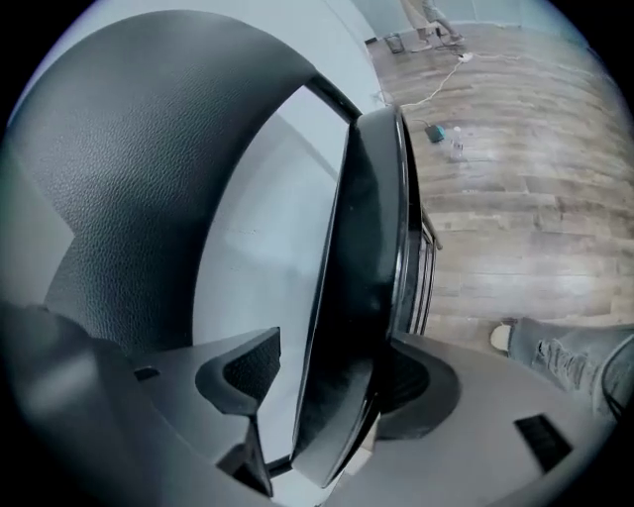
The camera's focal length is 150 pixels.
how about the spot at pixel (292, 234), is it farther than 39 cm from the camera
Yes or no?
No
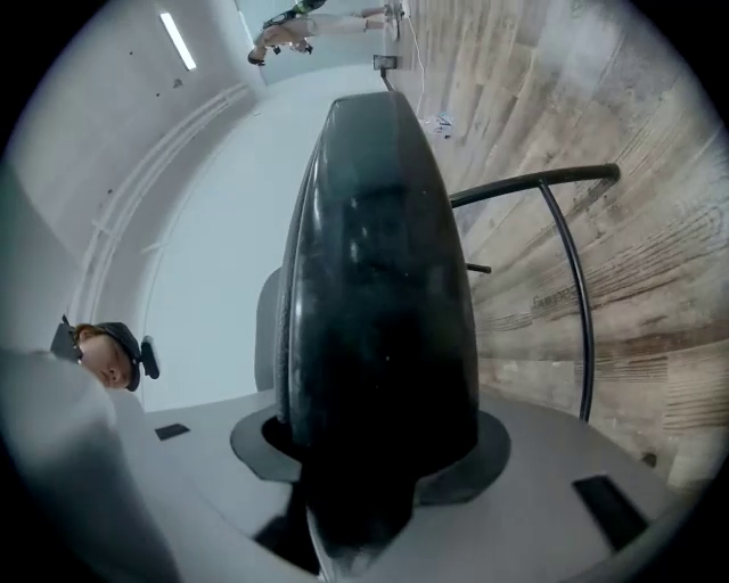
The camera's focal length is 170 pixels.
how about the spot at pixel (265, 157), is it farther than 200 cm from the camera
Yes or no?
No
